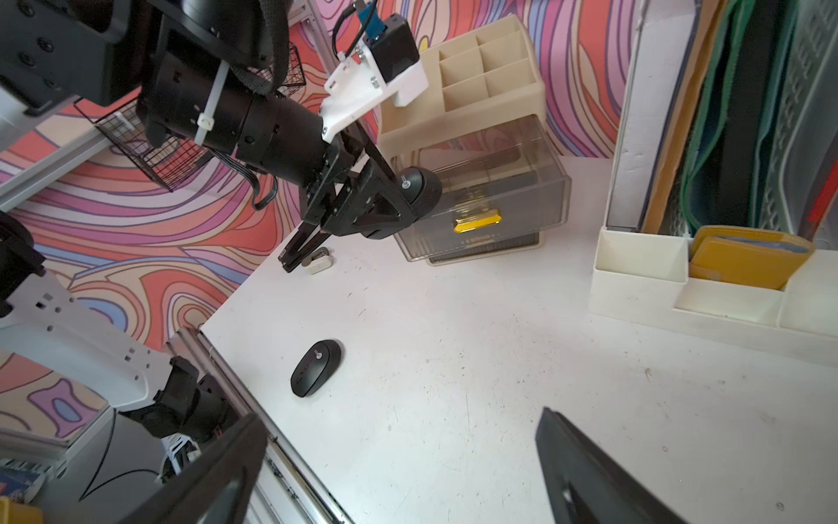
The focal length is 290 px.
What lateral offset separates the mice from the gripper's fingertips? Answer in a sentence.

To line the gripper up with the mice, it needs to move 0.14 m left.

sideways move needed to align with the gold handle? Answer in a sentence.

The off-center distance of the gold handle from the gripper centerline is 0.09 m right.

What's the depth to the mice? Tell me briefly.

The mice appears at a camera distance of 0.49 m.

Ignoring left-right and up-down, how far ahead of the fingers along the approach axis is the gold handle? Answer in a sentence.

Counting only the direction the gripper points, the gold handle is ahead of the jaw tips by 0.24 m.

